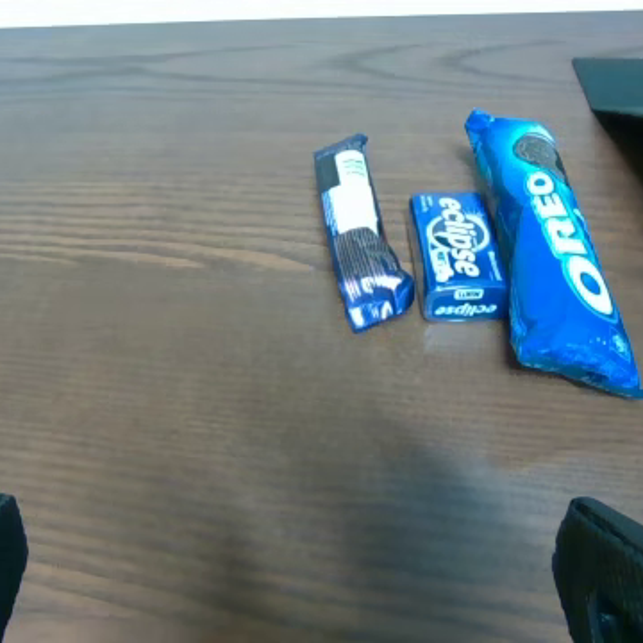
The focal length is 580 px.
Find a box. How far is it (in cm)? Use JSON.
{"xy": [461, 279], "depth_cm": 27.1}
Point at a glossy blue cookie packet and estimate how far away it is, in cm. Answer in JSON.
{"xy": [568, 331], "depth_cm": 23.3}
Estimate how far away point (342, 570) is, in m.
0.21
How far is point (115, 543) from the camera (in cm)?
22.3
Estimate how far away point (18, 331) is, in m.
0.30
